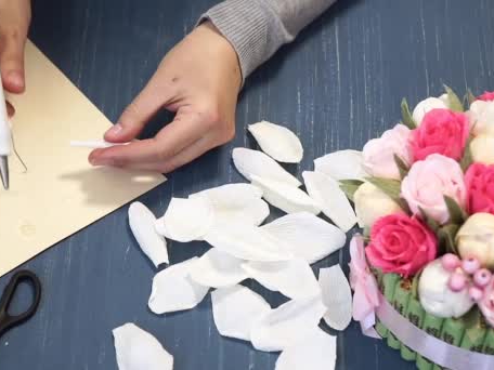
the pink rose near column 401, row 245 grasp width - 4.9 centimetres
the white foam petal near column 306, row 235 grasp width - 3.8 centimetres
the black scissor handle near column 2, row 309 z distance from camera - 91.5 centimetres
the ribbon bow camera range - 88.3 centimetres
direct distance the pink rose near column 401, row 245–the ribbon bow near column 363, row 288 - 8.9 centimetres
